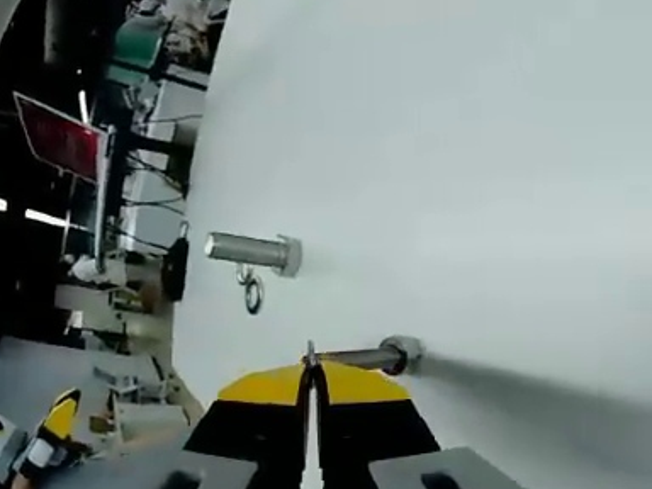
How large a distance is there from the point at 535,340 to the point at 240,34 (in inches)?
24.69

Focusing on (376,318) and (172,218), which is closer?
(376,318)

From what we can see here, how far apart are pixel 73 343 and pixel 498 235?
211.04 inches

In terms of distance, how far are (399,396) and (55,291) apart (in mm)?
5363

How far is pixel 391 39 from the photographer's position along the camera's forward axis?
0.211m

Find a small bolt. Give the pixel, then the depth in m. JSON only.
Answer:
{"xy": [370, 357], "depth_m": 0.157}

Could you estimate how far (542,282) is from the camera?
122 mm

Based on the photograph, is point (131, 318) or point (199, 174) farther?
point (131, 318)

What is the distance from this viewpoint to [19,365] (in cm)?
304.5

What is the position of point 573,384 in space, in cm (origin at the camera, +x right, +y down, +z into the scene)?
(9.2, 5.4, 10.3)

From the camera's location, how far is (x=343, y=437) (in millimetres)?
75

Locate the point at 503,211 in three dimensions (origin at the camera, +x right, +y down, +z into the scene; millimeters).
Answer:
(76, -12, 141)

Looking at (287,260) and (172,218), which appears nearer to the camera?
(287,260)

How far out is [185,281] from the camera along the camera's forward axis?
57.7cm

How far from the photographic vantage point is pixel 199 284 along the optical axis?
0.500 metres

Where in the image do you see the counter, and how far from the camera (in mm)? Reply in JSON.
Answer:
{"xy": [544, 107], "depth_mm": 124}

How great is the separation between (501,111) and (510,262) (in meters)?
0.068

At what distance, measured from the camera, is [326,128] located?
0.875 ft

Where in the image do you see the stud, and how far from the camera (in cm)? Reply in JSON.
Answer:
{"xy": [252, 252], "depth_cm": 25.6}

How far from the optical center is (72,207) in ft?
12.739
